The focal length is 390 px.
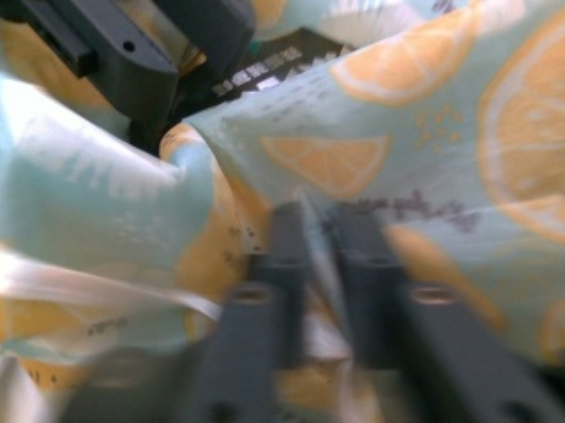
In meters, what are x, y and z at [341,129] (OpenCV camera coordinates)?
(0.016, -0.022, 0.103)

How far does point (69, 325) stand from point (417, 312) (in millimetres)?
72

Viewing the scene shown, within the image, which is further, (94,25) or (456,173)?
(456,173)

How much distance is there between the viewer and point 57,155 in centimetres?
7.9

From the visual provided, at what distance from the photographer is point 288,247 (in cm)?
8.3

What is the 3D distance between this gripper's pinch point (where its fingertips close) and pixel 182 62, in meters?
0.083

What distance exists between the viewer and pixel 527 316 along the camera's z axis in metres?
0.091

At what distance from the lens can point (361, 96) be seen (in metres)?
0.104

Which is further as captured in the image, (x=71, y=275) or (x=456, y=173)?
(x=456, y=173)

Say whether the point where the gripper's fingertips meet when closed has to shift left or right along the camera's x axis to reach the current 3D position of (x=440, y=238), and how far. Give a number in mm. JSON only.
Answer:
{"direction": "right", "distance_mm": 30}

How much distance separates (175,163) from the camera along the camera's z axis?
0.301ft

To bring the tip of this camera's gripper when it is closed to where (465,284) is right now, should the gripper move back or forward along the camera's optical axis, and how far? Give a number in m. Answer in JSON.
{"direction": "back", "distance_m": 0.020}

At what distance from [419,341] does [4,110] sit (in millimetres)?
91

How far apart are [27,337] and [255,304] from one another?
5.2cm

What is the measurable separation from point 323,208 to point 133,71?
5.9 centimetres

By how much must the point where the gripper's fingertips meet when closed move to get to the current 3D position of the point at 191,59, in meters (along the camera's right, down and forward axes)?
(-0.043, -0.063, 0.029)

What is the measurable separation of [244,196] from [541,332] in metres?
0.080

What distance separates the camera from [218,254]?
93mm

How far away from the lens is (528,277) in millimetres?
91

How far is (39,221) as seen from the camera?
0.256 ft

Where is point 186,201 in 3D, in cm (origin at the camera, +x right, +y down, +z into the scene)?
(-2.2, -0.2, 8.9)

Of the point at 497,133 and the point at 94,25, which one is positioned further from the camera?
the point at 497,133

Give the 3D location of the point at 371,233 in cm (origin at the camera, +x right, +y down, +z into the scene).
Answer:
(2.0, 0.5, 8.8)

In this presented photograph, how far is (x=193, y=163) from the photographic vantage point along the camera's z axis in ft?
0.303

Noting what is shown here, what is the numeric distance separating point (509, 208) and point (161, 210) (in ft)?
0.279
